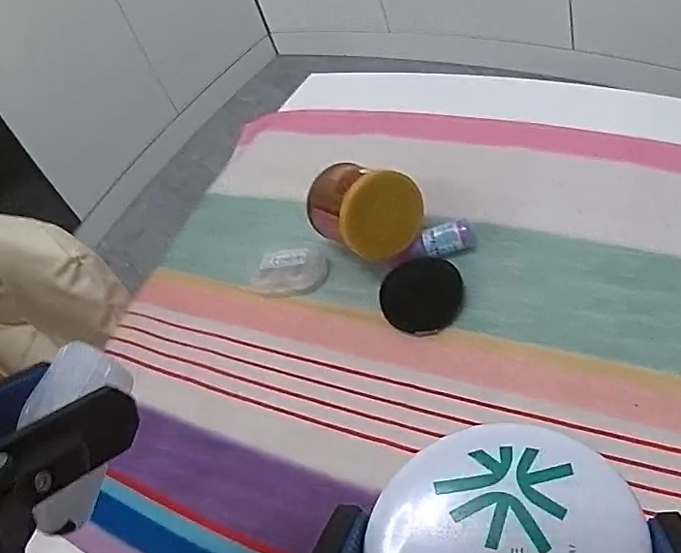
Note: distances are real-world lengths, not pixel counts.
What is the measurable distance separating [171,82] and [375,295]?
1.285 m

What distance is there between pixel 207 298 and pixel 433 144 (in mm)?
211

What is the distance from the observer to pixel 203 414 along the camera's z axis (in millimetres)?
379

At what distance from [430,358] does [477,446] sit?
237 millimetres

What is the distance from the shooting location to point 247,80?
5.447 ft

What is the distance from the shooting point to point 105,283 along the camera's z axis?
0.488 meters

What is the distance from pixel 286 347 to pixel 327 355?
0.107 feet

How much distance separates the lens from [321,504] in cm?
31.1

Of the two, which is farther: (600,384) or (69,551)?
(69,551)

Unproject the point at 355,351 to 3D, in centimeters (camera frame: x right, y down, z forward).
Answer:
(0.9, 4.6, 36.7)

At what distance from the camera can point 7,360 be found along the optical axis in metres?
0.587

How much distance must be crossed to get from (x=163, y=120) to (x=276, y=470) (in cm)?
133.2

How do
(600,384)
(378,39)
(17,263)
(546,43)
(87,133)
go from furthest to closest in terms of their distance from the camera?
(378,39) > (87,133) > (546,43) > (17,263) > (600,384)

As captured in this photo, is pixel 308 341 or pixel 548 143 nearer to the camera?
pixel 308 341

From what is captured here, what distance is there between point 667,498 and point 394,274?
0.701 feet

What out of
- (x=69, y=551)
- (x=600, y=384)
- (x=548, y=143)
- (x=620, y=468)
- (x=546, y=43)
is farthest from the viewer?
(x=546, y=43)

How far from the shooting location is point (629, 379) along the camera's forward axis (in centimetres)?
29.1

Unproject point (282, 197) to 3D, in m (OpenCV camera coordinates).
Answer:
(-0.049, -0.065, 0.488)

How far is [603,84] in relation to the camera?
3.802 feet

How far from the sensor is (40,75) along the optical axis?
3.812ft

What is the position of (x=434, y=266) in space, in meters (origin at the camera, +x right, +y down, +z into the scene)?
(0.059, -0.006, 0.373)

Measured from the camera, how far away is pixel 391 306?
14.58 inches

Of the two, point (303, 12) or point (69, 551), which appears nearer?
point (69, 551)
